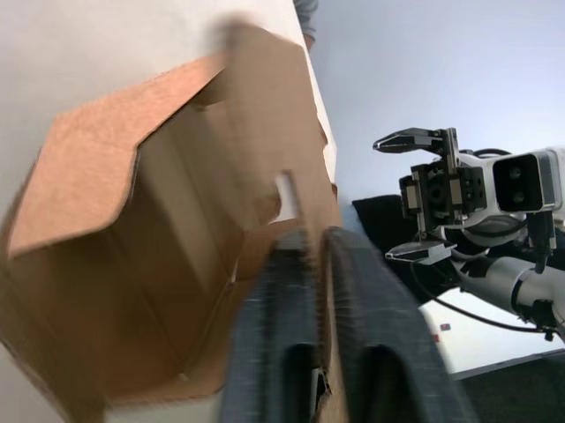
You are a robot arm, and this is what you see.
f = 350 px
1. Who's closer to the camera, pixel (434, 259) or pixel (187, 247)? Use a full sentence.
Out of pixel (434, 259) and pixel (187, 247), closest to the camera is pixel (187, 247).
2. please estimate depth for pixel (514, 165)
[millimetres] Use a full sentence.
The camera sees pixel (514, 165) at a depth of 247 mm.
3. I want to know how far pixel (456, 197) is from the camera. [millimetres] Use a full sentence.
The distance from the camera to pixel (456, 197) is 266 mm.
